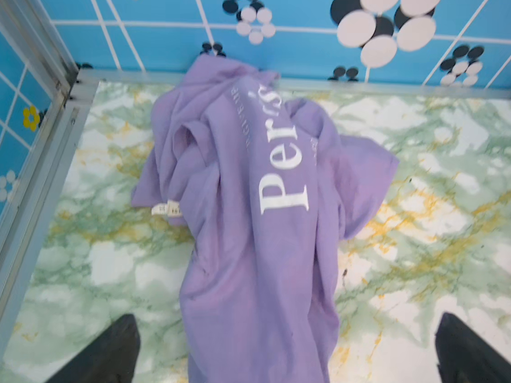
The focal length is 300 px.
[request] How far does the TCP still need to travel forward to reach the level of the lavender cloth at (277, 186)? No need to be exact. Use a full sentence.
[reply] The approach-axis offset between the TCP and the lavender cloth at (277, 186) is 19 cm.
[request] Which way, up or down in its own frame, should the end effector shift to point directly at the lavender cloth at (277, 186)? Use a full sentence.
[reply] To aim directly at the lavender cloth at (277, 186), the end effector must shift, in its own frame, down.
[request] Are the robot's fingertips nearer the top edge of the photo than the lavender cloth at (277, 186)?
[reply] No.
